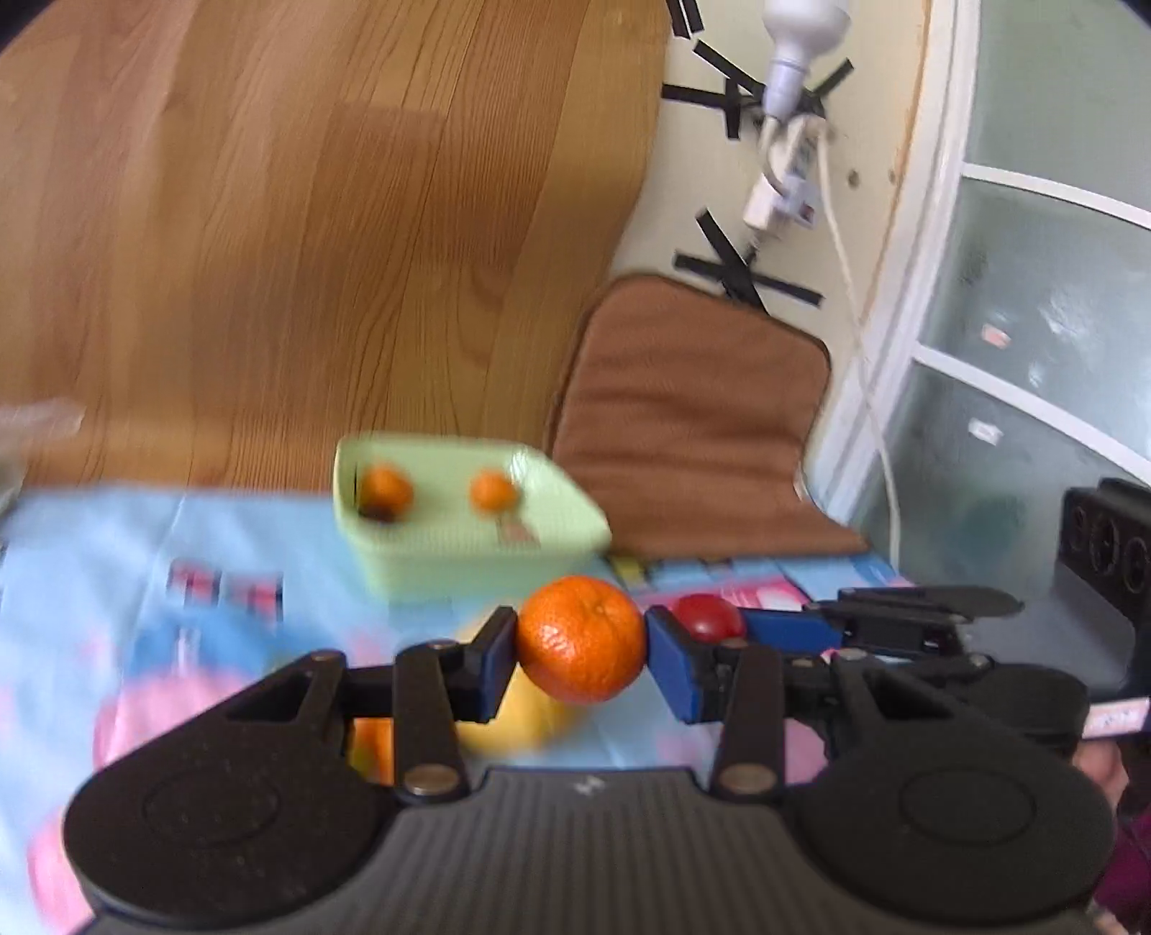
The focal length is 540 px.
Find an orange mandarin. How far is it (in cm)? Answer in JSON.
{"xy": [580, 639], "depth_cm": 13.5}
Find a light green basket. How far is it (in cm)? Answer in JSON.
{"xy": [467, 554], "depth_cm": 29.4}
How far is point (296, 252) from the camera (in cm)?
33.7
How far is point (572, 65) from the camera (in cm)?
34.4
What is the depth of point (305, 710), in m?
0.071
